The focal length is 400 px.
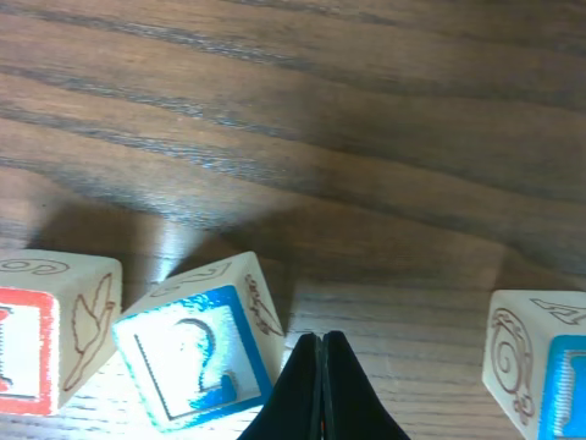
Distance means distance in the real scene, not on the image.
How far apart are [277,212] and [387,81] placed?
0.154 feet

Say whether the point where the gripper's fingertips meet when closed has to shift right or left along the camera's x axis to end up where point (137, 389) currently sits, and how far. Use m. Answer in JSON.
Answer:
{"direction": "left", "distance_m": 0.040}

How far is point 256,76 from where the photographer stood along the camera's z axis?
10.8 cm

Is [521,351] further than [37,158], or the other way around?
[37,158]

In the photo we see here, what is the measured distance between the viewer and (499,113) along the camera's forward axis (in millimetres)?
106

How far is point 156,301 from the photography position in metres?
0.094

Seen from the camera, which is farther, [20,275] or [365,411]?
[20,275]

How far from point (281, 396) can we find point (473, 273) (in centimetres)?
7.3

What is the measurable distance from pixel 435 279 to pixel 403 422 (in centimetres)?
4.7

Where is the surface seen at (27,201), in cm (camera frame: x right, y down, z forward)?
(-7.5, -0.5, 11.7)

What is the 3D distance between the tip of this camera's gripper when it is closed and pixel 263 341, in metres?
0.014

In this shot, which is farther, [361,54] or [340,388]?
[361,54]

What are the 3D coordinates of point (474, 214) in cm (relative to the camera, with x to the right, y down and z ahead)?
(5.2, -0.2, 11.0)

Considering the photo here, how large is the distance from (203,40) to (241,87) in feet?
0.051

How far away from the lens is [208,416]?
91mm

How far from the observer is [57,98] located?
112 mm

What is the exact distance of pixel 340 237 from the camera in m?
0.113

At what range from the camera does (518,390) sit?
0.312ft

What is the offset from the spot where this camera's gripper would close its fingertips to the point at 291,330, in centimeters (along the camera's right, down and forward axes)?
(-0.6, -0.2, 2.4)

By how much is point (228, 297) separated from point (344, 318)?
0.140 feet

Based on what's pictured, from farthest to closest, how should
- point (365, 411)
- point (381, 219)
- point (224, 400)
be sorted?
point (381, 219), point (224, 400), point (365, 411)

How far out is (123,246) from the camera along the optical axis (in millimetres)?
117

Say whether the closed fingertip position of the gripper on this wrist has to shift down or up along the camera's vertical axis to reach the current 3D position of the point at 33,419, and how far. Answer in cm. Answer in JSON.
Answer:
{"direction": "down", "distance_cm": 2.8}

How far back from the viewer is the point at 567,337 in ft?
0.272

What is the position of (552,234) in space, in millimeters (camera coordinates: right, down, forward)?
(75, 4, 110)

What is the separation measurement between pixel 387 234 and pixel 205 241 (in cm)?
5.2

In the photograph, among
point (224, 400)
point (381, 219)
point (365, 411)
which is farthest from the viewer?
point (381, 219)
